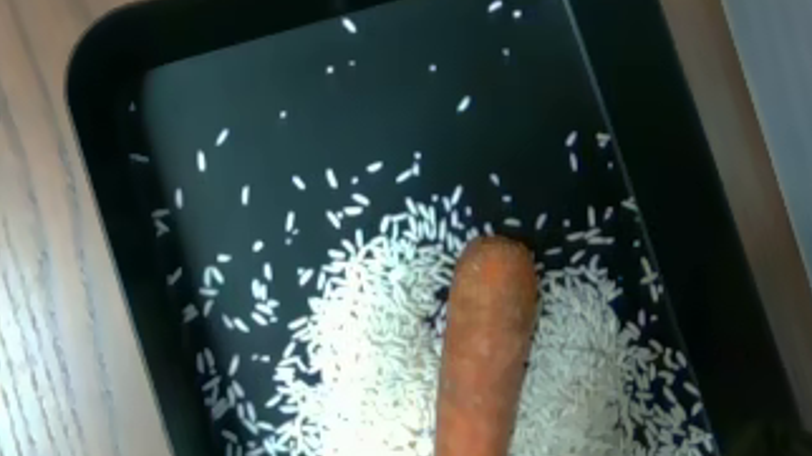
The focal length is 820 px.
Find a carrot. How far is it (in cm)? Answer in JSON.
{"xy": [482, 404], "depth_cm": 25.9}
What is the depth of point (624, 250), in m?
0.29
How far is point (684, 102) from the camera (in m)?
0.27
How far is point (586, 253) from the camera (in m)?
0.29
